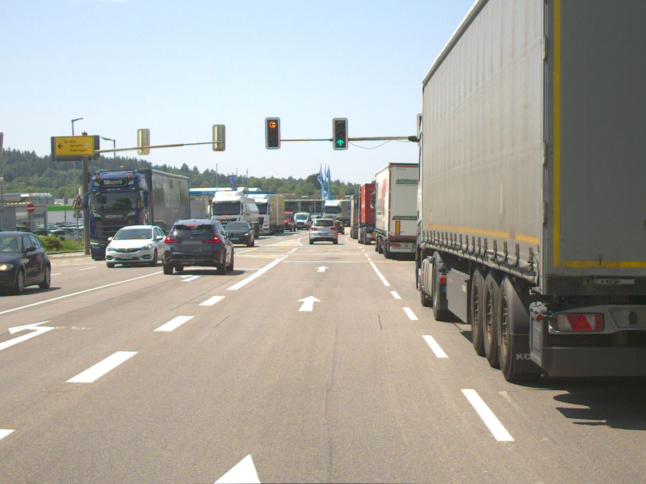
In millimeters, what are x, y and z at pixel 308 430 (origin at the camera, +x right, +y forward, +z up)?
(-108, 10235, -1390)

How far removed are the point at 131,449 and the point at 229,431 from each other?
3.51 feet

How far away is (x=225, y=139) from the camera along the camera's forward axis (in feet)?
230

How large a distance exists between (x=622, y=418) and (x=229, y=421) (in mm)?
3046

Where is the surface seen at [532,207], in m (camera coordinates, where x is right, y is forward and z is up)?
(1.80, 11.87, 0.29)

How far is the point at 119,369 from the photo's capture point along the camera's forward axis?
47.8 ft

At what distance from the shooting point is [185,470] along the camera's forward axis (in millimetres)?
8552

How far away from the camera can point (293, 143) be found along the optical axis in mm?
60042

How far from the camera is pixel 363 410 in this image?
1150 cm

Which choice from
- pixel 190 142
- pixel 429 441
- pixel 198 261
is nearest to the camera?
pixel 429 441

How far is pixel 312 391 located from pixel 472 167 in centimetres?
583

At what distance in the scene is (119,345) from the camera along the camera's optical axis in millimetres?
16697

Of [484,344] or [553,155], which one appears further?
[484,344]

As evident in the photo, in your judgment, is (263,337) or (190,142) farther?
(190,142)

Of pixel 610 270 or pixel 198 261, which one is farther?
pixel 198 261

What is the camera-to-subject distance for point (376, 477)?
8.46 m

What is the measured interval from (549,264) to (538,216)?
3.08ft

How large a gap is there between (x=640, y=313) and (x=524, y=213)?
4008mm

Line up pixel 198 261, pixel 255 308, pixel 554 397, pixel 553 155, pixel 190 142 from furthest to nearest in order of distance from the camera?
pixel 190 142 → pixel 198 261 → pixel 255 308 → pixel 554 397 → pixel 553 155

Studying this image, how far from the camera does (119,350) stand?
52.9ft

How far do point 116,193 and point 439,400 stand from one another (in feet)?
174

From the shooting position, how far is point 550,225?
1071 centimetres

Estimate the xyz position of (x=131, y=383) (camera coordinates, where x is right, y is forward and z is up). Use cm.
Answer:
(-182, 1306, -133)
